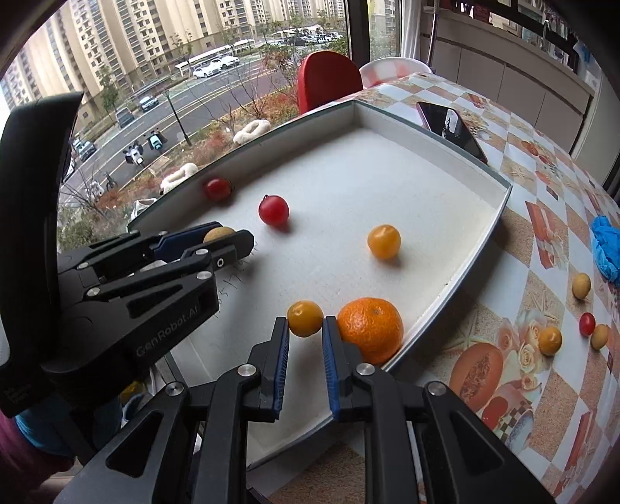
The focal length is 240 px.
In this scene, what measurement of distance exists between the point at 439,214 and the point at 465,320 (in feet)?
0.299

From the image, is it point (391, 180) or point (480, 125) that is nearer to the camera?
point (391, 180)

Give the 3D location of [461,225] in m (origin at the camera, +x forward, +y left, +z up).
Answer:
(0.169, -0.134, 0.034)

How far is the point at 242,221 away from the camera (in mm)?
192

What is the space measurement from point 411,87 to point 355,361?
0.503 m

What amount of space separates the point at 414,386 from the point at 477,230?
0.532 ft

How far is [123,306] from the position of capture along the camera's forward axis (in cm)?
6.8

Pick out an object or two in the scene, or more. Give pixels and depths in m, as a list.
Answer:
- orange [370,330]: 0.106 m
- small yellow fruit [305,318]: 0.115 m

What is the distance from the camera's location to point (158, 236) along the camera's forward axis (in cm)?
14.1

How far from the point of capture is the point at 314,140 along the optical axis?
0.235 metres

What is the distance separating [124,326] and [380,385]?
0.287 ft

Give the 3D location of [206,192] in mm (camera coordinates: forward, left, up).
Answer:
(196, 89, 66)

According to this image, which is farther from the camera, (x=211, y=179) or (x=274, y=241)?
(x=211, y=179)

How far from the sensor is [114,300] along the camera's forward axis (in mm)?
70

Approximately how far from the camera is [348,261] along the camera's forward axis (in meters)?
0.163

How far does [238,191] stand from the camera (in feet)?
0.695

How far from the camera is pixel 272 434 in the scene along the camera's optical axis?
0.366 feet

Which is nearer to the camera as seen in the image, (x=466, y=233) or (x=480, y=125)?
(x=466, y=233)
